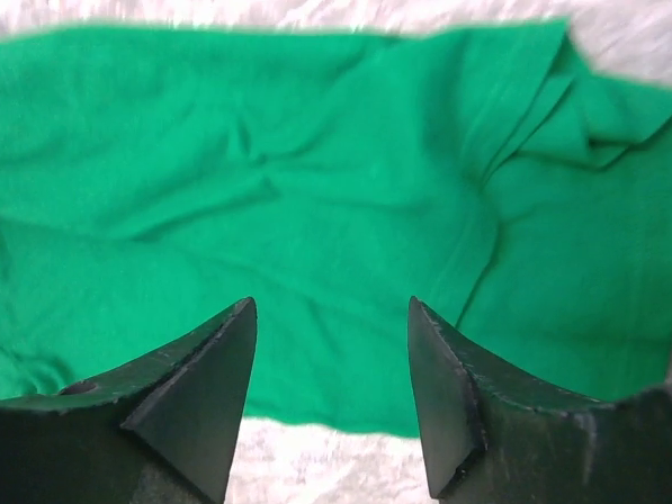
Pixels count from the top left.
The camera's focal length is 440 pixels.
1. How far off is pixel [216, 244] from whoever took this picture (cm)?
27.3
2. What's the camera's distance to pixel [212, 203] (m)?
0.271
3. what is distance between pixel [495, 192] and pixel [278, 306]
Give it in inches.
5.5
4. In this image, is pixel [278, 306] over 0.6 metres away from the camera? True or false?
False
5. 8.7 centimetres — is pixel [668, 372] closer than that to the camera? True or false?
False
